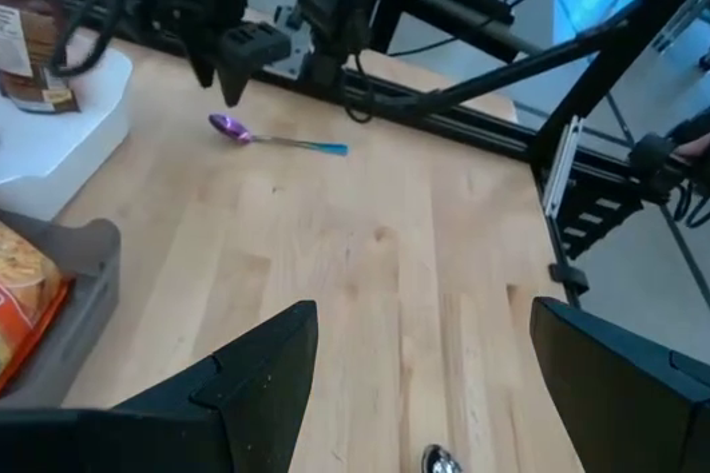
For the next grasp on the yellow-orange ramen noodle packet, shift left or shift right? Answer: Left
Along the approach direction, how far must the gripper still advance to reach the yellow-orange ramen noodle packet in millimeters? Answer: 171mm
